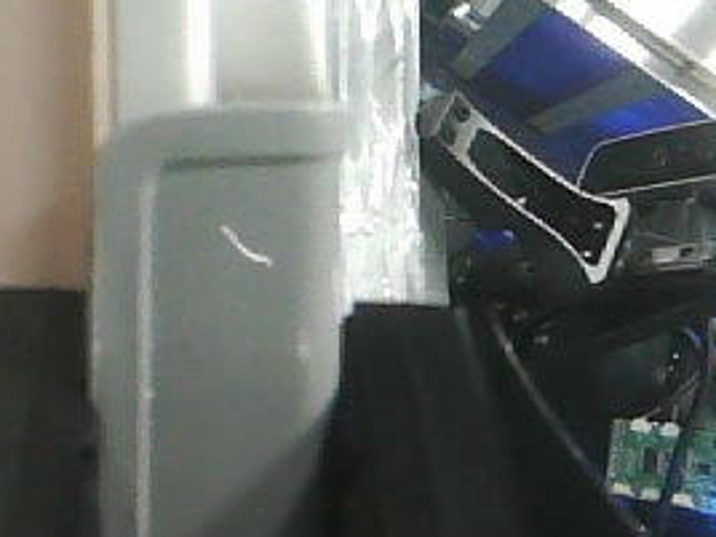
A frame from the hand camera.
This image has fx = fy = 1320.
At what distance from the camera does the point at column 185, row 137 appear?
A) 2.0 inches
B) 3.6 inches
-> B) 3.6 inches
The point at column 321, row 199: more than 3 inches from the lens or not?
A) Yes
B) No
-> A) Yes
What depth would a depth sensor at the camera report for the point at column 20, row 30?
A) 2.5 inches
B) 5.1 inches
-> B) 5.1 inches
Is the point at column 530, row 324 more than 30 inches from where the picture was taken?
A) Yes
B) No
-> B) No
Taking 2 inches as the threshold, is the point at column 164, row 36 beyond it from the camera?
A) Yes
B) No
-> A) Yes
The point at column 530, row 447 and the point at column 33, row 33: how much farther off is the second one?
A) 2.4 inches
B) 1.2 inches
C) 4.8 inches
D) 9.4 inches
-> B) 1.2 inches
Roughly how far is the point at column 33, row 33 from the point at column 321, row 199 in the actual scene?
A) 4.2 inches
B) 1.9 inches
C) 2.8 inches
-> B) 1.9 inches
